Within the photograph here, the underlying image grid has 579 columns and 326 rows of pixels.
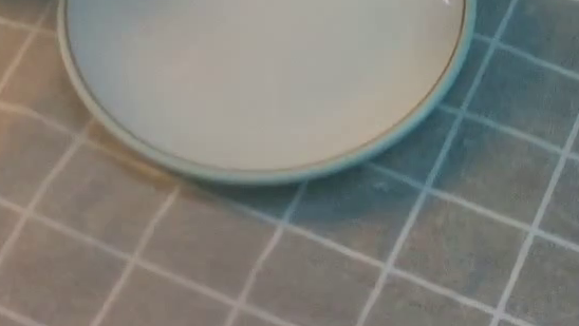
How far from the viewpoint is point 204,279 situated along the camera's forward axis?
402mm

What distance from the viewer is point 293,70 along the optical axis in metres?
0.430

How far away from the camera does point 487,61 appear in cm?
42.6

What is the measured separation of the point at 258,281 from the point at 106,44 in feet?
0.419

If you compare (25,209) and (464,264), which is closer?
(464,264)

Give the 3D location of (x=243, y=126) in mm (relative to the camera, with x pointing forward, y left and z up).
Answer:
(418, 19, 16)

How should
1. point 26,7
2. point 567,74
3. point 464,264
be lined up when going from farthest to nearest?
point 26,7
point 567,74
point 464,264

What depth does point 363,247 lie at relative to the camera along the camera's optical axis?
1.306ft

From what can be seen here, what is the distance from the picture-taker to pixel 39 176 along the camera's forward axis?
43.0cm

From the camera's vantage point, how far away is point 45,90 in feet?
1.467

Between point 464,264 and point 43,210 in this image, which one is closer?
point 464,264

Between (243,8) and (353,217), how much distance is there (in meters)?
0.114

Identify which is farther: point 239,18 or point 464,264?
point 239,18

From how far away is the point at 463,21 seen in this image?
0.415m

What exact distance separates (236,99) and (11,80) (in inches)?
4.06

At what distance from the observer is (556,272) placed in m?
0.383

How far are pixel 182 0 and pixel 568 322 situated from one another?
22.6 centimetres

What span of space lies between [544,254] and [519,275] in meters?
0.014

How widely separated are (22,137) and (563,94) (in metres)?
0.238

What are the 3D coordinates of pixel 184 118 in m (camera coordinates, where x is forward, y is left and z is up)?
(0.421, 0.044, 0.019)

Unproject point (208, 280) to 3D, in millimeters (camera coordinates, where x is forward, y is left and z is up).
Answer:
(401, 33, -48)

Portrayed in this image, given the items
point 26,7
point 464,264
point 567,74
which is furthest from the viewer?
point 26,7

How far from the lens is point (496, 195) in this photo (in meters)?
0.400
